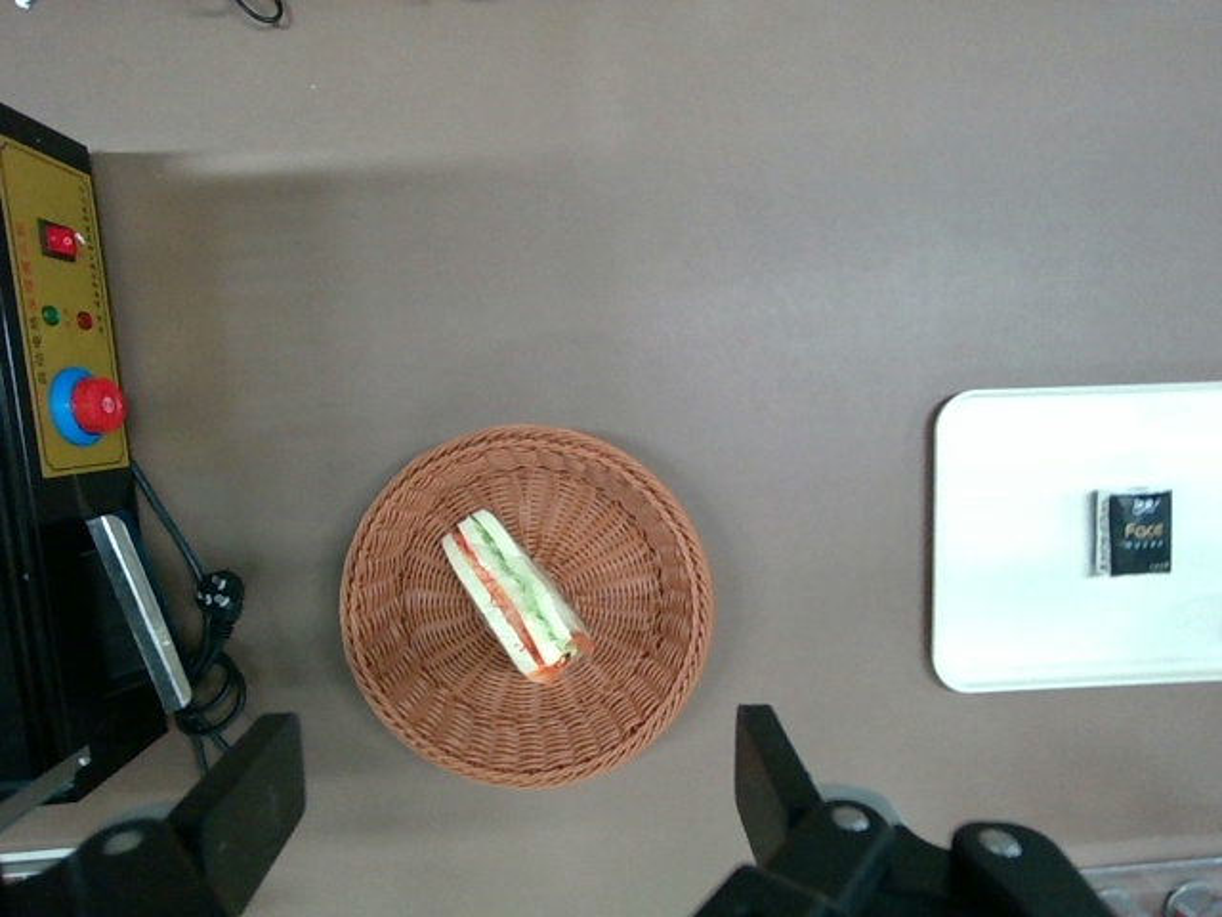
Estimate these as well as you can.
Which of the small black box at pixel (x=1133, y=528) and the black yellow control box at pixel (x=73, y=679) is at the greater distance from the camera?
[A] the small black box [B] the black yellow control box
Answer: [A] the small black box
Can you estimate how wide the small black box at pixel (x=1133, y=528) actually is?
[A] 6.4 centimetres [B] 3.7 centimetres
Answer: [A] 6.4 centimetres
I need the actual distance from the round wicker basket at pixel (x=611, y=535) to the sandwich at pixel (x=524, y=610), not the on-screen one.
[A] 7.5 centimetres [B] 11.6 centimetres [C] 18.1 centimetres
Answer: [B] 11.6 centimetres
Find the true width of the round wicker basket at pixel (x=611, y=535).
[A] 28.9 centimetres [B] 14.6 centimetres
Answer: [A] 28.9 centimetres
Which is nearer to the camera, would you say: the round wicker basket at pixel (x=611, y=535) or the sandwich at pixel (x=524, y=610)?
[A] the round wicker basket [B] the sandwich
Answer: [B] the sandwich
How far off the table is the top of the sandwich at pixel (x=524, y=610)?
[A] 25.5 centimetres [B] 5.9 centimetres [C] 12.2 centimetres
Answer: [C] 12.2 centimetres
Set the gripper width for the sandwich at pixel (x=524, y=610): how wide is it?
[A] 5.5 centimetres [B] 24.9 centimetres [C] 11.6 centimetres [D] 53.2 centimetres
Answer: [A] 5.5 centimetres
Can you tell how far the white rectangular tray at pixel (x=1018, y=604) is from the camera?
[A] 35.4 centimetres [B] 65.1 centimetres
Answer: [B] 65.1 centimetres
